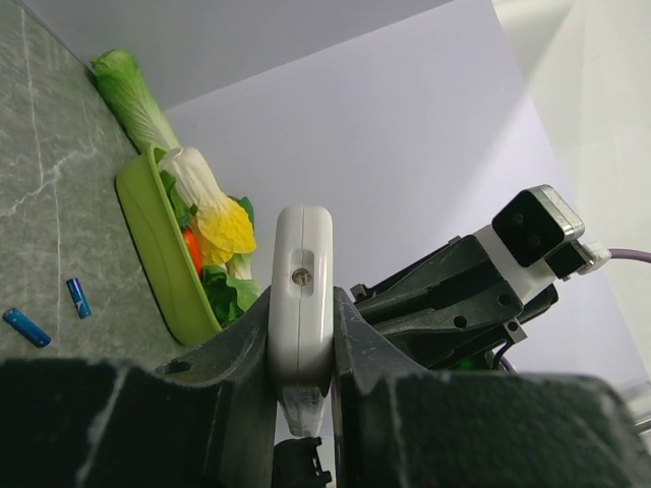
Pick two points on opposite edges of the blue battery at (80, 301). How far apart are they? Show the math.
Actual span ≈ 4.3 cm
Edges: (71, 278), (86, 316)
Apparent span = √((86 − 71)² + (316 − 278)²) = 41 px
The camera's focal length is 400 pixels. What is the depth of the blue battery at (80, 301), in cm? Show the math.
Depth = focal length × actual span ÷ apparent span = 400 × 4.3 ÷ 41 = 42.0 cm
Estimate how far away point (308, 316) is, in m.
0.099
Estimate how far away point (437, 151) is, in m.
0.897
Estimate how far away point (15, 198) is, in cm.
39.2
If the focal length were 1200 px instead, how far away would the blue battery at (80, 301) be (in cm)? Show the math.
Depth = focal length × actual span ÷ apparent span = 1200 × 4.3 ÷ 41 = 125.9 cm
